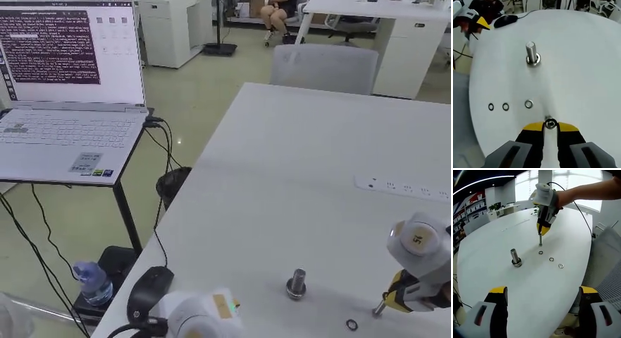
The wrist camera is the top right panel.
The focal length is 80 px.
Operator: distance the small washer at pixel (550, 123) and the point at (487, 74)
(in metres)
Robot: 0.217 metres
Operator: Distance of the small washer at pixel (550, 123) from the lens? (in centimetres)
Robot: 11.8 centimetres
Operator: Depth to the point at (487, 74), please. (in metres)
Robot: 0.220 metres
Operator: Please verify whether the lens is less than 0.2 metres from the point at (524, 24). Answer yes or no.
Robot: no
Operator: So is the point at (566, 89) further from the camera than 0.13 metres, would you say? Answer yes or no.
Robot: yes
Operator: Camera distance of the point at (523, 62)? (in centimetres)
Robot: 22.0 centimetres
